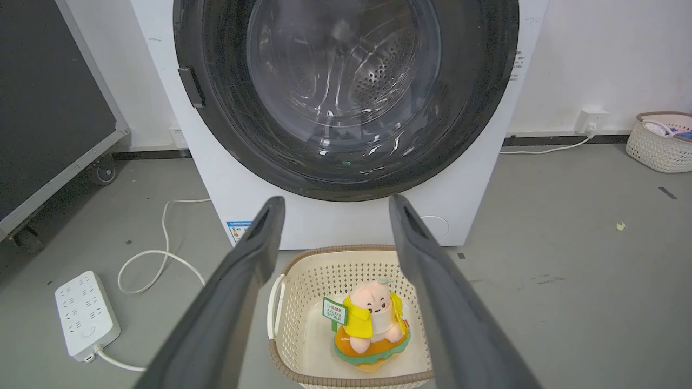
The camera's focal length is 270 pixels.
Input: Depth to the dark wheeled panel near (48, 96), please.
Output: 0.766m
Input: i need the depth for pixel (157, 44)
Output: 0.395m
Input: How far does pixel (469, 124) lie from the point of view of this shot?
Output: 0.423m
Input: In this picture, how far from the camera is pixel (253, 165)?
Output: 0.492m
